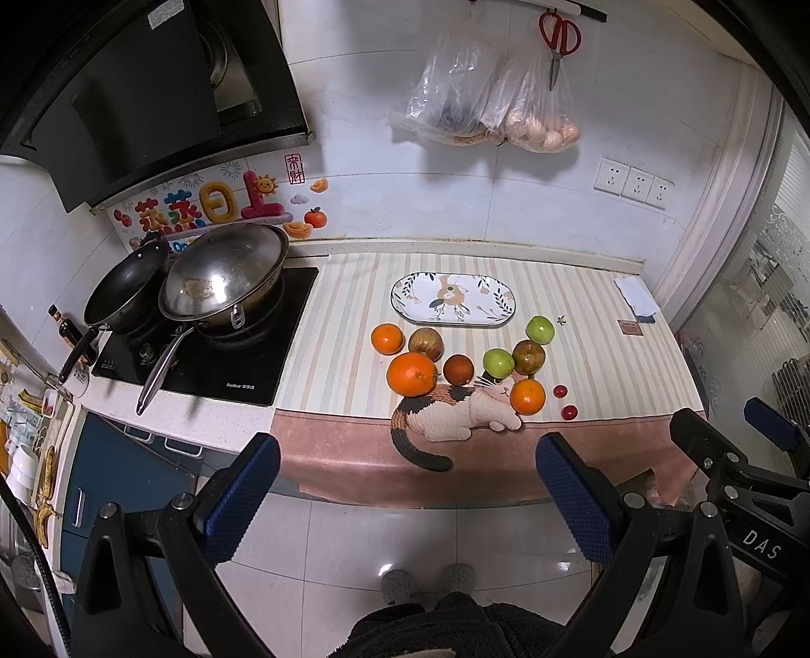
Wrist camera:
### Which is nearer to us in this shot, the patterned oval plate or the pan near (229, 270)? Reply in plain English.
The pan is nearer the lens.

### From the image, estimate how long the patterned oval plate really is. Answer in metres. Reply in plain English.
Best guess, 0.282 metres.

